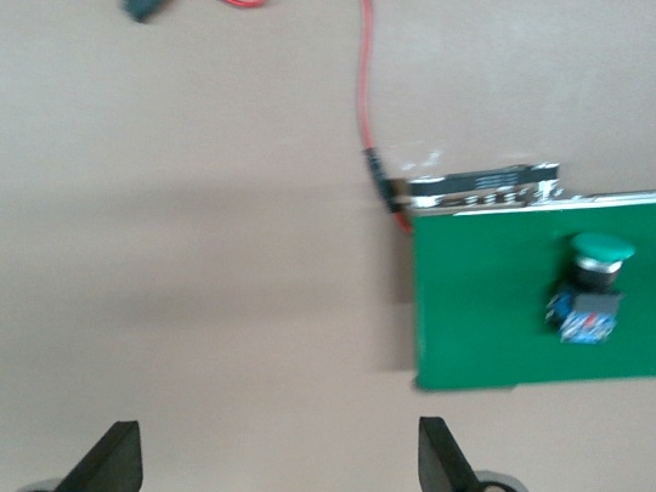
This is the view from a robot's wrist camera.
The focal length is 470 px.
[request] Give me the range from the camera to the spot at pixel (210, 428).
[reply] 48.3 cm
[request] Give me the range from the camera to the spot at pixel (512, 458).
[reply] 49.5 cm
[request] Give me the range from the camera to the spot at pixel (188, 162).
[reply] 40.8 cm
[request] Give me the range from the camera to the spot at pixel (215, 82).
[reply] 39.0 cm
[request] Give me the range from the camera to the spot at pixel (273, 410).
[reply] 47.7 cm
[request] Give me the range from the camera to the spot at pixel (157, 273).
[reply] 43.6 cm
